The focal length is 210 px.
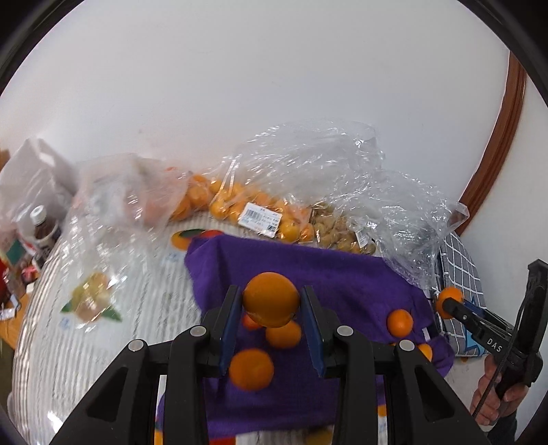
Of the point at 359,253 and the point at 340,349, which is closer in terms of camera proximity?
the point at 340,349

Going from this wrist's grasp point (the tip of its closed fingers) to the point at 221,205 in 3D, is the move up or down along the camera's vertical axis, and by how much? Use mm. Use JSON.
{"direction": "up", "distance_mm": 83}

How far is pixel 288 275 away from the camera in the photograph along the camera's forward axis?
0.27 m

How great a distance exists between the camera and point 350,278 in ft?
0.98

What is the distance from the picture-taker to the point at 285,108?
309 mm

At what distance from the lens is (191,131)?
0.32m

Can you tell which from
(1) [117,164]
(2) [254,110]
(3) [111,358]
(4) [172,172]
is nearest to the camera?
(3) [111,358]

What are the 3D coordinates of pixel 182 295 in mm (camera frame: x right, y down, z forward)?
(-101, 67, 219)

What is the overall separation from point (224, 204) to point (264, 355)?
0.732 feet

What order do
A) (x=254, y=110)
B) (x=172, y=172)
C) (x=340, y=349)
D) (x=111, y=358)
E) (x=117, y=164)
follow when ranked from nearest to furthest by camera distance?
(x=340, y=349) < (x=111, y=358) < (x=117, y=164) < (x=172, y=172) < (x=254, y=110)

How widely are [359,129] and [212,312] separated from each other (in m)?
0.40

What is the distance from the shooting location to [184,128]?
309 millimetres

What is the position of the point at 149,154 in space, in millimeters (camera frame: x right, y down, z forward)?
(-230, -156, 327)

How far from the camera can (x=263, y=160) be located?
31.7cm

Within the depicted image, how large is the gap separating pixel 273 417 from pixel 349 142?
0.33m

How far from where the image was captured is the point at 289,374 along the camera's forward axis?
0.597 ft

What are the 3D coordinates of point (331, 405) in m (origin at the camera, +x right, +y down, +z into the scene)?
(0.063, 0.176, 0.161)

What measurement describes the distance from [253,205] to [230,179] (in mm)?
54

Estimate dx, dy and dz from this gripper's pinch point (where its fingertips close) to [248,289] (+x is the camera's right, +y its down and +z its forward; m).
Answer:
(-0.012, -0.006, -0.017)

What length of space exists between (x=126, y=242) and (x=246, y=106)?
275mm

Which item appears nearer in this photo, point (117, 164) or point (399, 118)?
point (117, 164)

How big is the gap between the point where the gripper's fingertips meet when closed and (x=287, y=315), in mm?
23

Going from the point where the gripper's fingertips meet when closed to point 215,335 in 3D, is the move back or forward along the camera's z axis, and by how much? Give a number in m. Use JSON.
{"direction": "back", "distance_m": 0.055}

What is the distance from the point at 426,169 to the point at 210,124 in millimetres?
508

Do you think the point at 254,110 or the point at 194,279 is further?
the point at 254,110

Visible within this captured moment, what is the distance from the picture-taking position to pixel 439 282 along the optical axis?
1.034 feet

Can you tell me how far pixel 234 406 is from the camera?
0.14m
